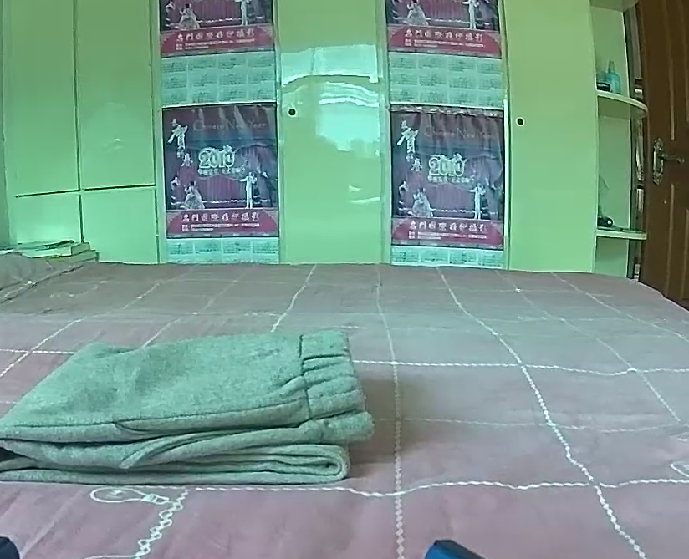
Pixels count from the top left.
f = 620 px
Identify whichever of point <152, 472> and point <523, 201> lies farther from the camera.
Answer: point <523, 201>
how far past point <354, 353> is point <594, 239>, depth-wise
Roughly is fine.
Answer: 132 cm
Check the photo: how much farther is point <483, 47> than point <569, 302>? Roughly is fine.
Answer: 84 cm
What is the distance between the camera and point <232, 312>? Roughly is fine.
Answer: 95 cm
